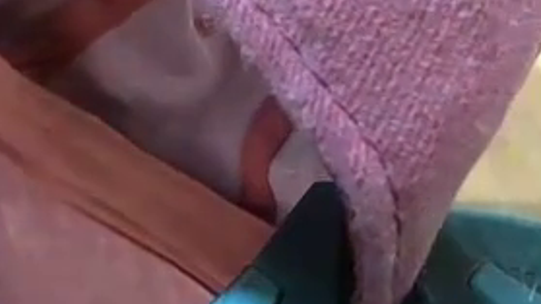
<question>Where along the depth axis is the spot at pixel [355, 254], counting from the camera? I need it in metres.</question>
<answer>0.081 m.</answer>
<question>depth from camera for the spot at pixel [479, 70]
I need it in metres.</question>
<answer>0.085 m.</answer>
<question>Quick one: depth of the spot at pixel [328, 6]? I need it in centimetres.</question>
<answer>8.2 cm.</answer>
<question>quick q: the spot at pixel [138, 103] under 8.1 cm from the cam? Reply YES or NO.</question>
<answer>NO.</answer>
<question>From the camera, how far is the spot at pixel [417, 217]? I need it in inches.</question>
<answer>3.2 in.</answer>
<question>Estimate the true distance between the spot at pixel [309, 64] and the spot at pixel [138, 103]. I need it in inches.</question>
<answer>3.6 in.</answer>
